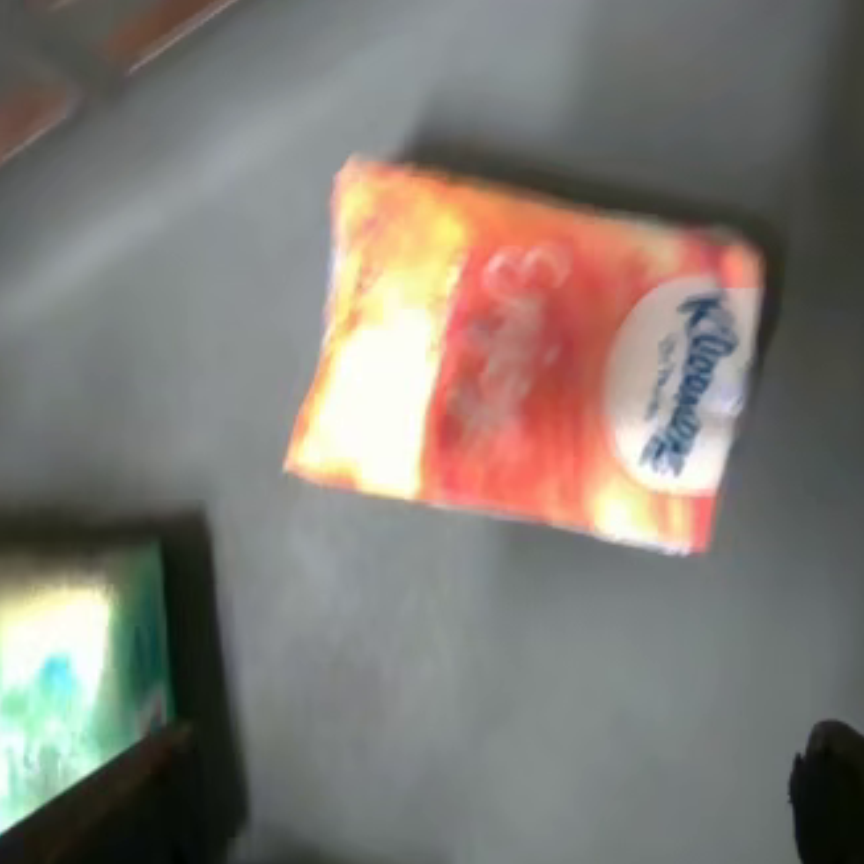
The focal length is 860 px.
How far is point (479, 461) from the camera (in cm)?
14.0
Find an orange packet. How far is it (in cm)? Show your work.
Position in the image: (527, 397)
Endpoints: (328, 318), (743, 399)
Size in the image = √((743 − 328)² + (399 − 318)²) = 423 px
True size ≈ 7.0 cm
Depth = focal length × true size / size in the image = 860 × 7.0 / 423 = 14.2 cm
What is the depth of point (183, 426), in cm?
17.0
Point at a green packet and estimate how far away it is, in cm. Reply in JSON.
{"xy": [9, 643], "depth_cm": 14.8}
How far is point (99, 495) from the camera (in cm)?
17.3
